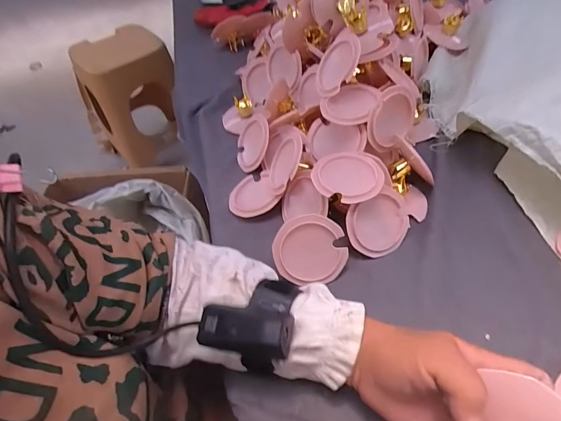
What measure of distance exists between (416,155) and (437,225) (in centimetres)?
8.6

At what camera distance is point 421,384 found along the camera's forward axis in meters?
0.226

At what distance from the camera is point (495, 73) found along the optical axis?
481 millimetres

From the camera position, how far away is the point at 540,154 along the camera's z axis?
1.269ft

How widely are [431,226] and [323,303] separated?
0.646 ft

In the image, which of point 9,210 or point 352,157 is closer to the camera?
point 9,210

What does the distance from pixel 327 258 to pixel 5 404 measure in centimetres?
27.1

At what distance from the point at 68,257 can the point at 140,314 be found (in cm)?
8.1

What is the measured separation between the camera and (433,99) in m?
0.512

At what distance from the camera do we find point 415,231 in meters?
0.411

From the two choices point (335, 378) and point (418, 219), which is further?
point (418, 219)

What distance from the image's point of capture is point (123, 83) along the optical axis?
1410mm

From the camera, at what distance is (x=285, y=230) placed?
0.371 meters

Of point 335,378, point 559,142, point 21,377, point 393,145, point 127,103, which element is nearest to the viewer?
point 21,377

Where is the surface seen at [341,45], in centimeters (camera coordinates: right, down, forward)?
(7.5, -20.0, 45.1)

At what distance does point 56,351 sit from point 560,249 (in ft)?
1.507

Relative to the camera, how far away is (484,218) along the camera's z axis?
414 mm

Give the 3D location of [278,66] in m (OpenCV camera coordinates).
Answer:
(-0.002, -0.223, 0.577)

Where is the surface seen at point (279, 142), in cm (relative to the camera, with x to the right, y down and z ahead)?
(0.0, -8.6, 47.0)

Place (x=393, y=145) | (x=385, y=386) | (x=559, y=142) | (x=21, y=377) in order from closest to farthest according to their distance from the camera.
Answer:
(x=21, y=377), (x=385, y=386), (x=559, y=142), (x=393, y=145)

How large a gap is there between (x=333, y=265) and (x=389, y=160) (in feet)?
0.547

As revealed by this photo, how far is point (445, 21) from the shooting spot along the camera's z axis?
1.931 ft

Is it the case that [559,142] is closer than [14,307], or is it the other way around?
[14,307]
